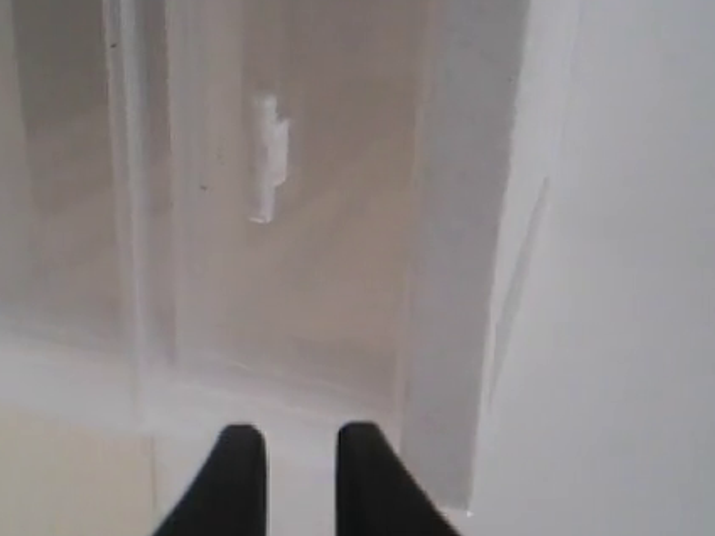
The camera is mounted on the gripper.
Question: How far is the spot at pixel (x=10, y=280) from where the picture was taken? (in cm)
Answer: From where the picture was taken, the spot at pixel (x=10, y=280) is about 23 cm away.

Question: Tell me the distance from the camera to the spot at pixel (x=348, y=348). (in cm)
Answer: The depth at the spot at pixel (x=348, y=348) is 21 cm.

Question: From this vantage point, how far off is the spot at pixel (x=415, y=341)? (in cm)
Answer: In this image, the depth of the spot at pixel (x=415, y=341) is roughly 19 cm.

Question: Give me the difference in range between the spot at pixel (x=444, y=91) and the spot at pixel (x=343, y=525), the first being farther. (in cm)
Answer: Along the optical axis, the spot at pixel (x=444, y=91) is offset behind the spot at pixel (x=343, y=525) by 7 cm.

